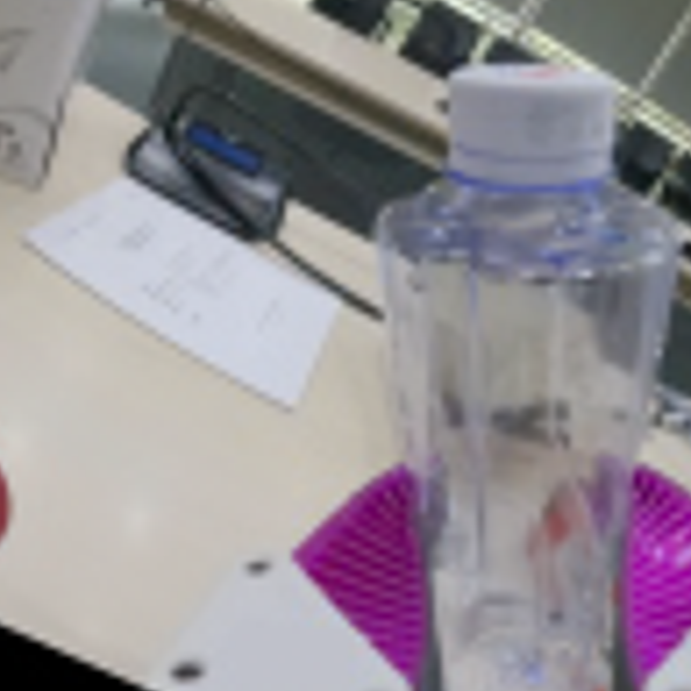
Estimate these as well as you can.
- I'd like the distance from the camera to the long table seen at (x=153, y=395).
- 0.46 m
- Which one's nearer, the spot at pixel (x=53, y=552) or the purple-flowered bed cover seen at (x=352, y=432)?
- not in view
